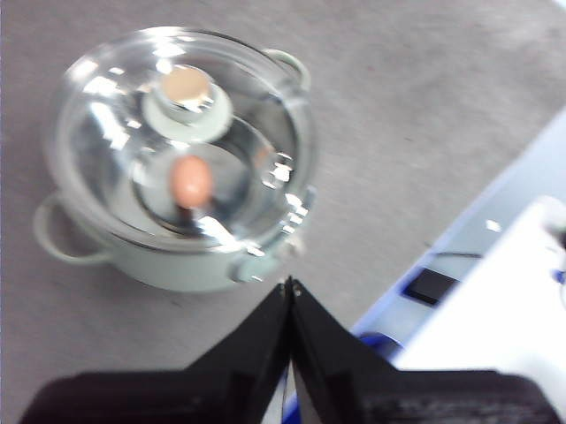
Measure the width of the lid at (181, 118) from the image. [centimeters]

It's about 23.7 cm across.

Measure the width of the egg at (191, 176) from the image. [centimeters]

It's about 4.5 cm across.

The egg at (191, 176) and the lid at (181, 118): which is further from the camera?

Probably the egg.

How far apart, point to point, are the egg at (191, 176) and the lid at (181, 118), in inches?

Looks like 4.3 in.

